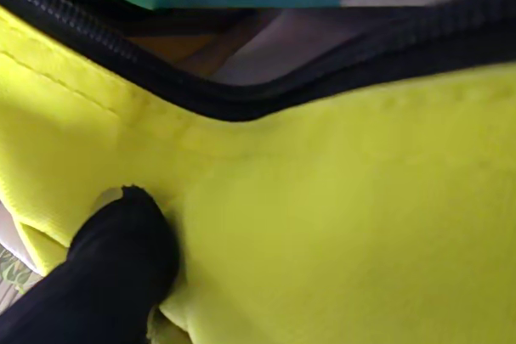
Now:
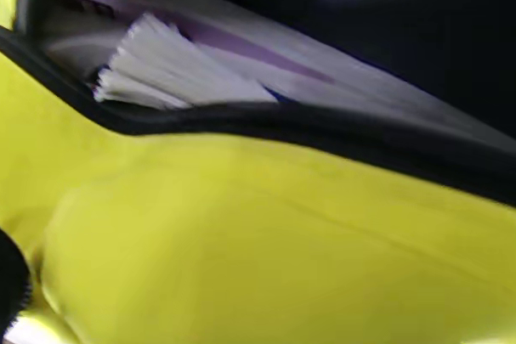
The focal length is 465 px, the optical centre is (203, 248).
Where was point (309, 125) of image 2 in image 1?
moved
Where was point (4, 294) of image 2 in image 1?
on the gripper
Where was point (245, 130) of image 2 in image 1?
moved
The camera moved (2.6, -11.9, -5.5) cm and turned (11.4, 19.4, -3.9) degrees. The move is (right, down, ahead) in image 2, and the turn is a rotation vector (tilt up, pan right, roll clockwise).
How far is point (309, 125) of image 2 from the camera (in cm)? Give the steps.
In image 1: it moved, so can't triangulate
Depth by eye ≈ 9.6 cm
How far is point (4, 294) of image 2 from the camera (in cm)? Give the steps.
In image 1: it moves with the camera, so can't triangulate
Depth by eye ≈ 7.8 cm
